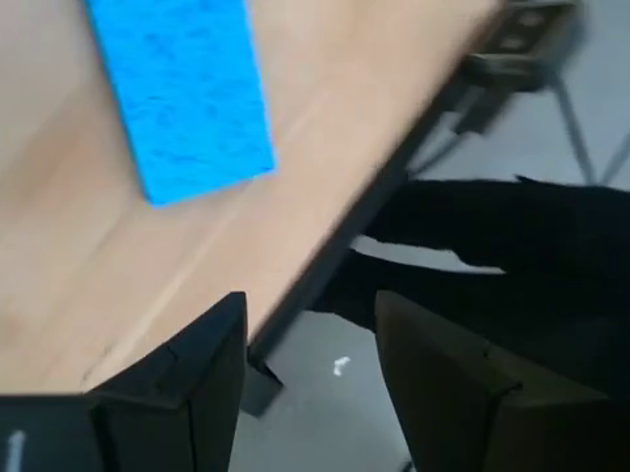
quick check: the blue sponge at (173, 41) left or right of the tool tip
left
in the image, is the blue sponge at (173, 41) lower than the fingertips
no
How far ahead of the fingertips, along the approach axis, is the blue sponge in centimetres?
9.5
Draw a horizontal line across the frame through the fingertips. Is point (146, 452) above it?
no
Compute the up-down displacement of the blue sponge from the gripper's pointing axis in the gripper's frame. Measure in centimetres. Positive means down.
-7.3
